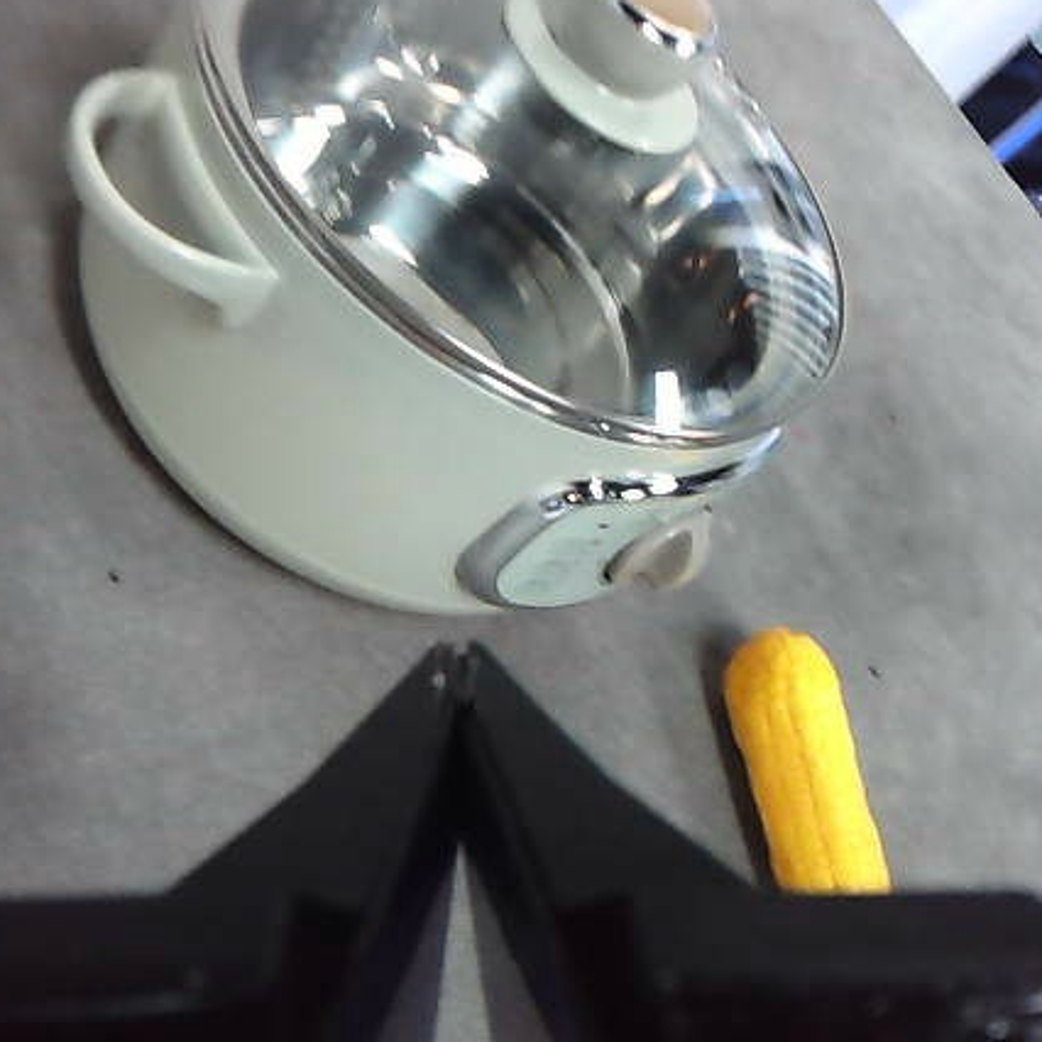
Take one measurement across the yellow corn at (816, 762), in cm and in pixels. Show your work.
Physical size ~ 4.0 cm
Edges: (750, 780), (854, 753)
Apparent size = sqrt((854 - 750)**2 + (780 - 753)**2) = 107 px
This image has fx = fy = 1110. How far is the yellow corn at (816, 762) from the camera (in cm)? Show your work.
Distance from the camera = focal length * physical size / apparent size = 1110 * 4.0 / 107 = 41.5 cm
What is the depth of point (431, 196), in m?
0.465
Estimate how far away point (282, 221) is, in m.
0.283
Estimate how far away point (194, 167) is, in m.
0.296
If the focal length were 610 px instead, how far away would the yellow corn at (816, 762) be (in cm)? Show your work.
Distance from the camera = focal length * physical size / apparent size = 610 * 4.0 / 107 = 22.8 cm
